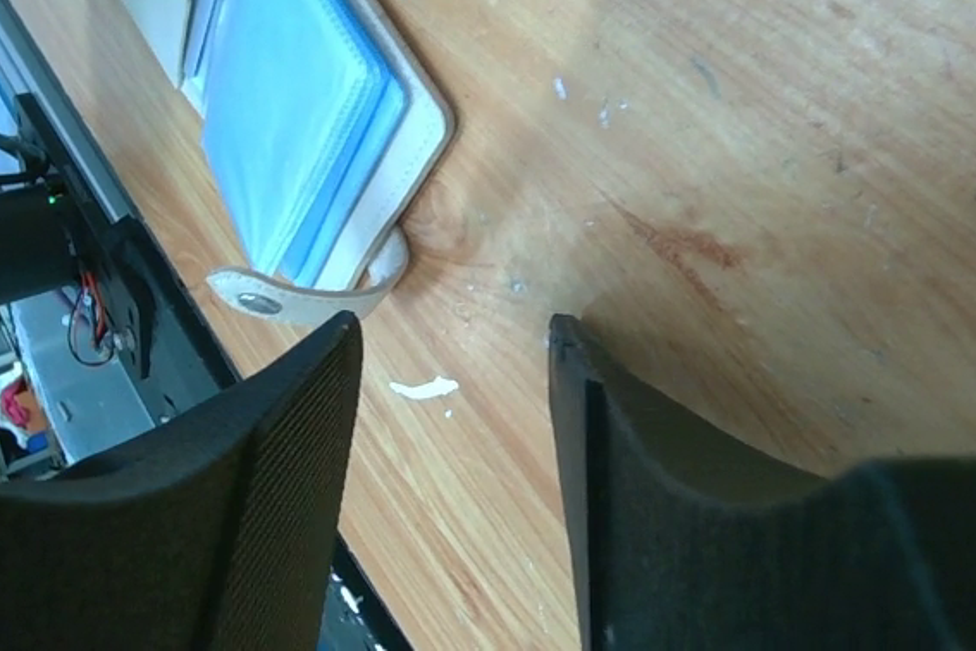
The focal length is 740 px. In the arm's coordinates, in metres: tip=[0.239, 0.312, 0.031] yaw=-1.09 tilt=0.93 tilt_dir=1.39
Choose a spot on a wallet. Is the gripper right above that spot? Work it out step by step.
Wallet: at (283, 55)
Spot straight below the gripper: (519, 304)
Gap right in the picture ~ -0.068 m
Gap up in the picture ~ 0.048 m
Picture right, in the arm's axes = (cos(yaw), sin(yaw)) = (cos(-1.09), sin(-1.09)) = (0.462, -0.887)
Picture up, in the arm's axes = (-sin(yaw), cos(yaw)) = (0.887, 0.462)
Move = gap right * picture right + gap up * picture up = -0.068 * (0.462, -0.887) + 0.048 * (0.887, 0.462) = (0.011, 0.082) m
Target = tip + move = (0.239, 0.312) + (0.011, 0.082) = (0.250, 0.394) m
Distance to move = sqrt(0.011**2 + 0.082**2) = 0.083 m
Lined up (within 0.02 m)? 0.083 >= 0.02, so no
